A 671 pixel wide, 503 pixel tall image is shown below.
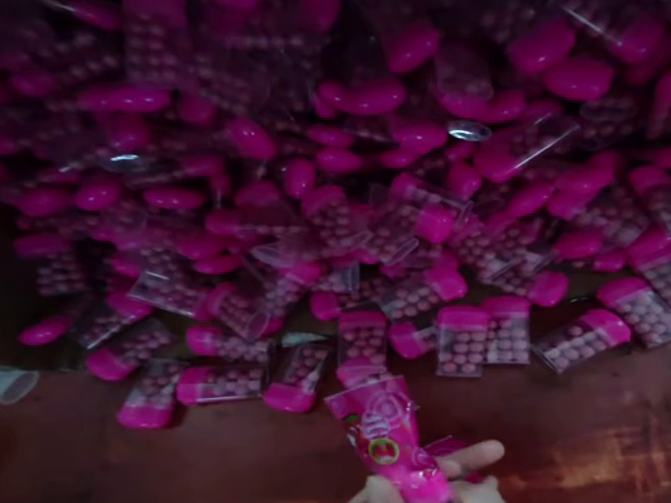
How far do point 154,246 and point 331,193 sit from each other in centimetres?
16.9

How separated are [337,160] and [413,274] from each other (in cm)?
13.4

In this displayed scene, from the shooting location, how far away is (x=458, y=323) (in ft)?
0.91

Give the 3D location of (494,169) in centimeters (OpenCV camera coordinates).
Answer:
(11.4, -7.6, 28.5)

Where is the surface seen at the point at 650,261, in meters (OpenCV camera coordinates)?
(0.241, 0.007, 0.270)

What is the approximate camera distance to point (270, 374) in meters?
0.32

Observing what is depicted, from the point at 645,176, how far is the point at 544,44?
0.408 feet

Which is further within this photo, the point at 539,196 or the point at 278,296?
the point at 278,296

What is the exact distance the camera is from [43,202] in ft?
1.15

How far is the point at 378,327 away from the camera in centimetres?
30.5

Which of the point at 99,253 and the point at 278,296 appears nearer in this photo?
the point at 278,296

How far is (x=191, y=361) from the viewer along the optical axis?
0.36m

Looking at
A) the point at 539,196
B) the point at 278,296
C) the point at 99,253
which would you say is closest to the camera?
the point at 539,196

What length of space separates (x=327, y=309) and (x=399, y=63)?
23.3 cm

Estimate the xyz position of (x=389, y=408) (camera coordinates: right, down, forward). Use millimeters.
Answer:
(24, 97, 170)

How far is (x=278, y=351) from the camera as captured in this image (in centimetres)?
33.4

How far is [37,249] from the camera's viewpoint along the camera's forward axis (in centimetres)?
39.0

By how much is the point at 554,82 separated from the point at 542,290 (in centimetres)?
18.1

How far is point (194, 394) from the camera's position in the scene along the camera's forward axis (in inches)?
12.47

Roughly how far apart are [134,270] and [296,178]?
17.4 cm

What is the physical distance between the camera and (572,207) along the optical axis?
264 millimetres

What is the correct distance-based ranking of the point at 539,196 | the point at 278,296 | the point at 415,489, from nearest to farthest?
the point at 415,489 → the point at 539,196 → the point at 278,296
